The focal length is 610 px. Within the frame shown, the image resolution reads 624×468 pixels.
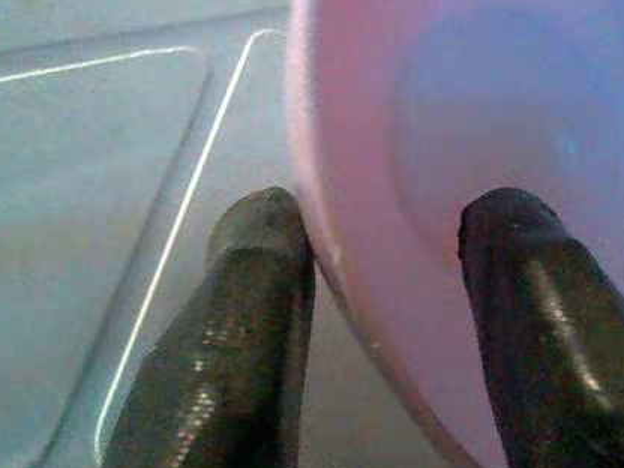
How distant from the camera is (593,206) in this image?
138 millimetres

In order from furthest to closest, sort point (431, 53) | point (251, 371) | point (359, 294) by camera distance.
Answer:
point (431, 53) → point (359, 294) → point (251, 371)

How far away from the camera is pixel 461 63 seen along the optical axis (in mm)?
123

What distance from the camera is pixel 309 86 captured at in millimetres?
82

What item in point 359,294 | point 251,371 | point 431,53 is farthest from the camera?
point 431,53

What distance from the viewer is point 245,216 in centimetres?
8.4

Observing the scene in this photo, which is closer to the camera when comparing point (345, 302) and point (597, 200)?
point (345, 302)

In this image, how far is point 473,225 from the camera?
8.6cm

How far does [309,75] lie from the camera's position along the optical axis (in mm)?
81

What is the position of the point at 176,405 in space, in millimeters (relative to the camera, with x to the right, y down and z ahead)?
(-13, 16, 60)

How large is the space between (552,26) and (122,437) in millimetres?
118

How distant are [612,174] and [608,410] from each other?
0.315 ft

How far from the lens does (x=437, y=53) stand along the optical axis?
121mm

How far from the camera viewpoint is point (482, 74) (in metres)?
0.126

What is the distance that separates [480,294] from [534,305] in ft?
0.044

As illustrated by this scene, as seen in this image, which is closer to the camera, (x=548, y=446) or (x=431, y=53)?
(x=548, y=446)

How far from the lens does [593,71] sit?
13.3 centimetres

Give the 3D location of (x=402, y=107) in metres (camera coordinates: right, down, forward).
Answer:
(0.018, -0.026, 0.120)

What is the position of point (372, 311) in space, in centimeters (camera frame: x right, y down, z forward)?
(0.8, 1.0, 8.4)

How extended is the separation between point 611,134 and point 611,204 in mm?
17
